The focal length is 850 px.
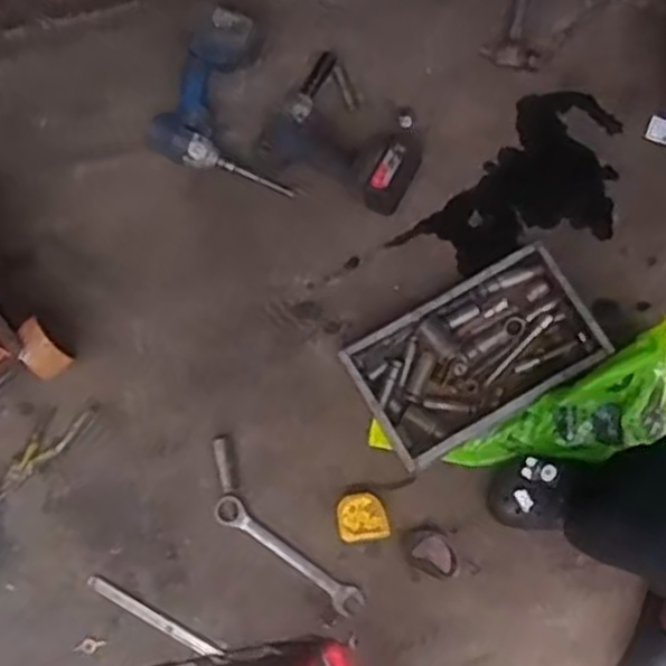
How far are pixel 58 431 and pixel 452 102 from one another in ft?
2.652

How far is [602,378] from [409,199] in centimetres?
41.6

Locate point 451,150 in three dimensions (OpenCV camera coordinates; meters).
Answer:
(0.191, -0.294, 1.371)

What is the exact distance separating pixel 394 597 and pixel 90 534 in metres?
0.459

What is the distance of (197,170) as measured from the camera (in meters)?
1.373

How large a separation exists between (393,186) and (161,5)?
491 mm

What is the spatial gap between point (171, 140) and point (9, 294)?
0.341 meters

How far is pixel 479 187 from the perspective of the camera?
1344 mm

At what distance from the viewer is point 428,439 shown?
123.0 cm

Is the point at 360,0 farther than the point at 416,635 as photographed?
Yes

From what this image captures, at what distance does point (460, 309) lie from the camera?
1268mm

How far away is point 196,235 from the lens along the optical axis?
1.377 metres

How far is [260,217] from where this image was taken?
136.2 cm

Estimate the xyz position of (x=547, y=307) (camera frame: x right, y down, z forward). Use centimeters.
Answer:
(31.9, -3.8, 125.8)

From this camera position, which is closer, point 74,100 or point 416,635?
point 416,635

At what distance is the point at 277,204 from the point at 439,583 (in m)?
0.628

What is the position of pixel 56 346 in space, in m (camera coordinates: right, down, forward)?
(-0.394, 0.019, 1.229)

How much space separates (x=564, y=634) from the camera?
3.872ft

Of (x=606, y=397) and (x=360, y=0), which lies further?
(x=360, y=0)

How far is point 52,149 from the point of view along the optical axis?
140.1 cm

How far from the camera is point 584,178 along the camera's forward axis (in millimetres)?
1328
